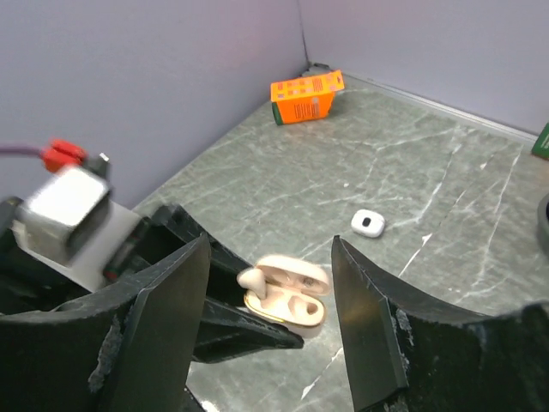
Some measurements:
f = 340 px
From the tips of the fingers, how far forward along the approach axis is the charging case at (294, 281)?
approx. 0.024 m
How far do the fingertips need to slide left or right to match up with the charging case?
0.014 m to the right
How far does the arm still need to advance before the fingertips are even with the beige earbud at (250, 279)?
approx. 0.023 m
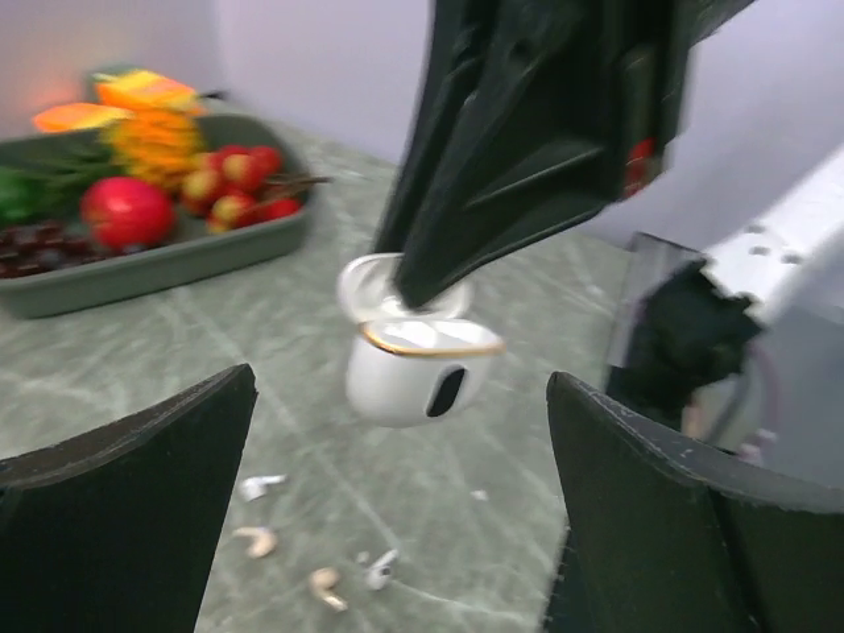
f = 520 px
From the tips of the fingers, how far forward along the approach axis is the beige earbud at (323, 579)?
approx. 0.005 m
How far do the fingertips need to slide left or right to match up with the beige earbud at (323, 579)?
0.061 m to the left
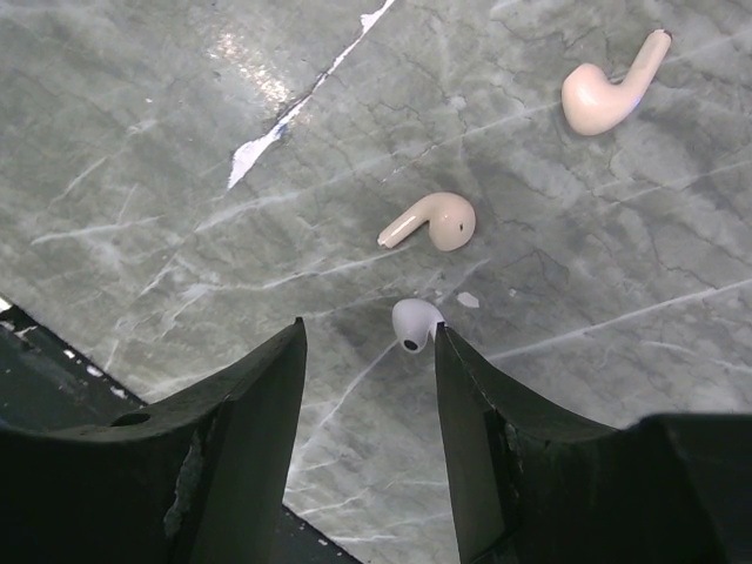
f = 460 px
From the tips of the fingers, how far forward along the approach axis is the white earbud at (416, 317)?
approx. 0.008 m
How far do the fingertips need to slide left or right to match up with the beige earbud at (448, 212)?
0.024 m to the right
